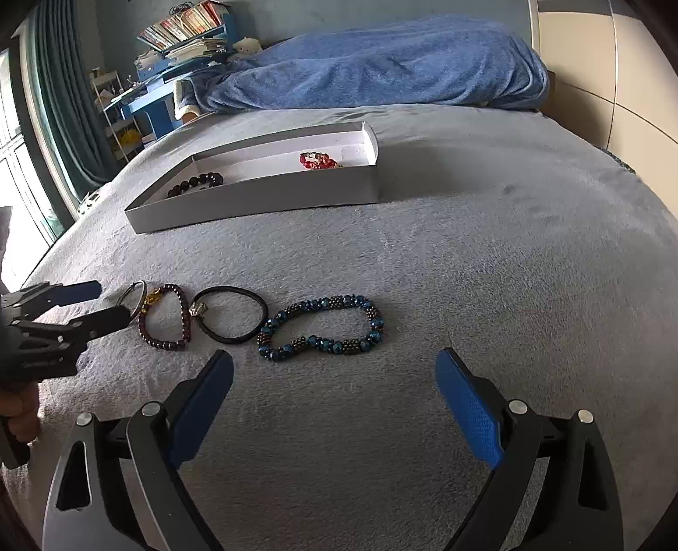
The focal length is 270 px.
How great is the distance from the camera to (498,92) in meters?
0.578

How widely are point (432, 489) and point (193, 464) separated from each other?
4.34 inches

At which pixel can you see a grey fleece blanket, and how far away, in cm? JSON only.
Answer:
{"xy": [488, 265], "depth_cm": 16.7}

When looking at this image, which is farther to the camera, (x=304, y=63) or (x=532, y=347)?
(x=304, y=63)

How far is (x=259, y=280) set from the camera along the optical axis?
0.599 ft

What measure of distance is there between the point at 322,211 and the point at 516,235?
17.0cm

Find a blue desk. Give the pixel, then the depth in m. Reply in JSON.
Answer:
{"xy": [146, 103], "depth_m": 1.054}

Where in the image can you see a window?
(6, 138)

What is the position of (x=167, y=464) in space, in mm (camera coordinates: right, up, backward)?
(-42, -46, -43)

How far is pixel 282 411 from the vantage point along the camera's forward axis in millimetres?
115

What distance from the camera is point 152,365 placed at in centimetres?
13.6

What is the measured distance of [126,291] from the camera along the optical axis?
0.193m

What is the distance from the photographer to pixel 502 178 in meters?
0.262

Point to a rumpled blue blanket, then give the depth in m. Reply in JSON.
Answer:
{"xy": [379, 64], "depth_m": 0.683}

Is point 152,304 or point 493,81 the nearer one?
point 152,304

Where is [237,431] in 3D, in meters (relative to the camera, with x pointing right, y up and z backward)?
(-0.048, -0.075, -0.107)

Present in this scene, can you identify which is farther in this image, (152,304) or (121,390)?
(152,304)

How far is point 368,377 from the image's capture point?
0.124m

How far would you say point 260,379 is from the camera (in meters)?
0.128

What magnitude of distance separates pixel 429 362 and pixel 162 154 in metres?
0.766

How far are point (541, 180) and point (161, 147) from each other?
0.859 m
